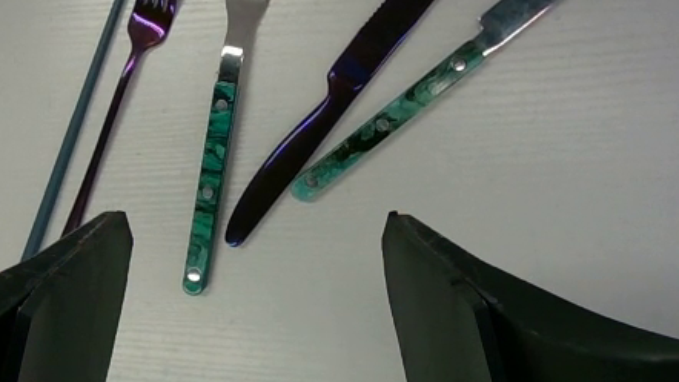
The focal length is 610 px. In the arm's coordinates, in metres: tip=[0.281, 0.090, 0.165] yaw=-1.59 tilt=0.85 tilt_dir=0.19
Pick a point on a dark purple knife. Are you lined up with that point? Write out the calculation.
Dark purple knife: at (369, 69)
Going straight down, the gripper lands at: (330, 173)
Error right in the image ≈ 0.020 m
Error up in the image ≈ 0.052 m
Image right, in the arm's axes = (cos(yaw), sin(yaw)) = (cos(-1.59), sin(-1.59)) = (-0.019, -1.000)
Image up, in the arm's axes = (-sin(yaw), cos(yaw)) = (1.000, -0.019)
Move = error right × image right + error up × image up = 0.020 × (-0.019, -1.000) + 0.052 × (1.000, -0.019) = (0.052, -0.021) m
New position = tip + move = (0.281, 0.090) + (0.052, -0.021) = (0.333, 0.069) m
Distance to move = √(0.052² + (-0.021)²) = 0.056 m
Lined up (within 0.02 m)? 0.056 ≥ 0.02, so no
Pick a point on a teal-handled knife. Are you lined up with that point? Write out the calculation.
Teal-handled knife: at (487, 42)
Going straight down, the gripper lands at: (330, 173)
Error right in the image ≈ 0.076 m
Error up in the image ≈ 0.064 m
Image right, in the arm's axes = (cos(yaw), sin(yaw)) = (cos(-1.59), sin(-1.59)) = (-0.019, -1.000)
Image up, in the arm's axes = (-sin(yaw), cos(yaw)) = (1.000, -0.019)
Move = error right × image right + error up × image up = 0.076 × (-0.019, -1.000) + 0.064 × (1.000, -0.019) = (0.063, -0.077) m
New position = tip + move = (0.281, 0.090) + (0.063, -0.077) = (0.344, 0.013) m
Distance to move = √(0.063² + (-0.077)²) = 0.099 m
Lined up (within 0.02 m)? 0.099 ≥ 0.02, so no
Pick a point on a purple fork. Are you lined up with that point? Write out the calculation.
Purple fork: at (137, 52)
Going straight down, the gripper lands at: (330, 173)
Error right in the image ≈ -0.104 m
Error up in the image ≈ 0.064 m
Image right, in the arm's axes = (cos(yaw), sin(yaw)) = (cos(-1.59), sin(-1.59)) = (-0.019, -1.000)
Image up, in the arm's axes = (-sin(yaw), cos(yaw)) = (1.000, -0.019)
Move = error right × image right + error up × image up = -0.104 × (-0.019, -1.000) + 0.064 × (1.000, -0.019) = (0.066, 0.103) m
New position = tip + move = (0.281, 0.090) + (0.066, 0.103) = (0.347, 0.193) m
Distance to move = √(0.066² + 0.103²) = 0.122 m
Lined up (within 0.02 m)? 0.122 ≥ 0.02, so no
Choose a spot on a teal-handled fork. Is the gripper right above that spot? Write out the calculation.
Teal-handled fork: at (225, 105)
Going straight down, the gripper lands at: (330, 173)
Error right in the image ≈ -0.054 m
Error up in the image ≈ 0.035 m
Image right, in the arm's axes = (cos(yaw), sin(yaw)) = (cos(-1.59), sin(-1.59)) = (-0.019, -1.000)
Image up, in the arm's axes = (-sin(yaw), cos(yaw)) = (1.000, -0.019)
Move = error right × image right + error up × image up = -0.054 × (-0.019, -1.000) + 0.035 × (1.000, -0.019) = (0.036, 0.053) m
New position = tip + move = (0.281, 0.090) + (0.036, 0.053) = (0.317, 0.143) m
Distance to move = √(0.036² + 0.053²) = 0.064 m
Lined up (within 0.02 m)? 0.064 ≥ 0.02, so no
